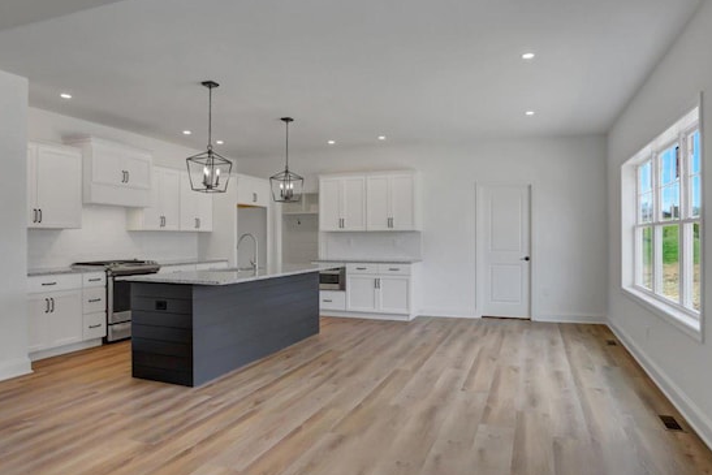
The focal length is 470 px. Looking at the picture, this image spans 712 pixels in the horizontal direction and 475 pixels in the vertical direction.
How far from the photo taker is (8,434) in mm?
2924

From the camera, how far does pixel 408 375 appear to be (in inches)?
161

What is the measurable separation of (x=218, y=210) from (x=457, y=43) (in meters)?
5.04

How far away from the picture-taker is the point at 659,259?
4249 millimetres

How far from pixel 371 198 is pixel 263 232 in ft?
7.23

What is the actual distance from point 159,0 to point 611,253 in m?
5.87

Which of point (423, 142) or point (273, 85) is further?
point (423, 142)

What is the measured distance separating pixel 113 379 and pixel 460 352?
330 cm

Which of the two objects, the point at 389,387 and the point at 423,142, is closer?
the point at 389,387

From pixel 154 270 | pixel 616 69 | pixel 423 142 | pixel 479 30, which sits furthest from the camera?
pixel 423 142

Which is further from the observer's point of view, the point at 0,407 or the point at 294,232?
the point at 294,232

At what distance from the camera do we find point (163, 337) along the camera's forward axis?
3959 mm

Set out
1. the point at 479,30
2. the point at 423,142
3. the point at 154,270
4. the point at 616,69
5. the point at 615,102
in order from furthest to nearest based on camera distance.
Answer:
the point at 423,142 > the point at 154,270 > the point at 615,102 > the point at 616,69 > the point at 479,30

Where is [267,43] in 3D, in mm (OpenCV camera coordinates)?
(-660, -1453, 3561)

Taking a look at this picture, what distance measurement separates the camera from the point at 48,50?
3.75 meters

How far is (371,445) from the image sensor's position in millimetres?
2689

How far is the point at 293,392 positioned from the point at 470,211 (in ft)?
14.2

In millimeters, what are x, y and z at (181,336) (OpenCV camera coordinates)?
(-1429, 815, 3865)

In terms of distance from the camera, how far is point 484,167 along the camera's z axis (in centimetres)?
696

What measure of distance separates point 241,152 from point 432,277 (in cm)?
384

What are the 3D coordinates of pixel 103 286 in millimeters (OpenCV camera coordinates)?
(-2860, 565, 5387)

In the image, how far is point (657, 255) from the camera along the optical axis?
14.0 feet

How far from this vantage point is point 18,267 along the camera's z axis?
4262 millimetres
